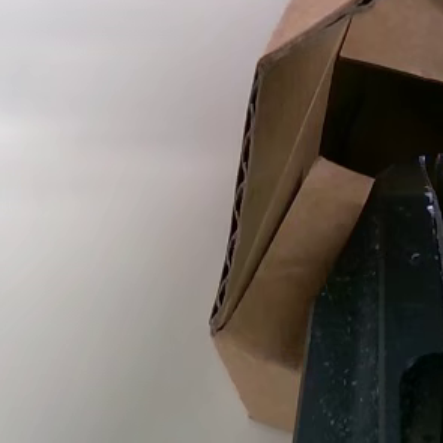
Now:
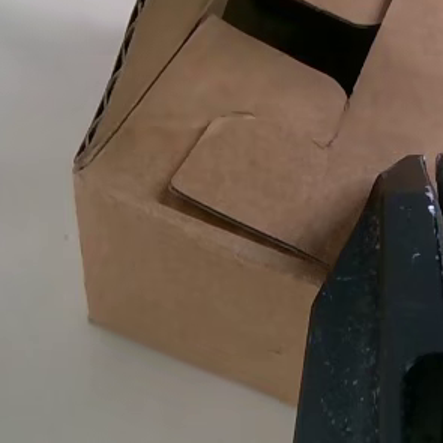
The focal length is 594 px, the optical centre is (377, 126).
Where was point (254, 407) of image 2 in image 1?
out of view
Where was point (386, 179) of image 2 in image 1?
on the gripper
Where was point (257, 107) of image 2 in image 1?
hidden
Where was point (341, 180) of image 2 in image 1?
out of view
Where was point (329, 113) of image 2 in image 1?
out of view
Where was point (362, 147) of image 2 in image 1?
out of view
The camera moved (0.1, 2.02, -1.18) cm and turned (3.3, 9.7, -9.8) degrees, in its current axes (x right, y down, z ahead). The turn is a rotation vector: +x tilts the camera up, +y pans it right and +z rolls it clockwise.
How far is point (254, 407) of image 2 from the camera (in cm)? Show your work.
Same point in image 1: out of view, so can't triangulate
Depth ~ 12.4 cm
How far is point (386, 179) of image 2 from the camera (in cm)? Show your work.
Same point in image 1: it moves with the camera, so can't triangulate
Depth ~ 8.8 cm
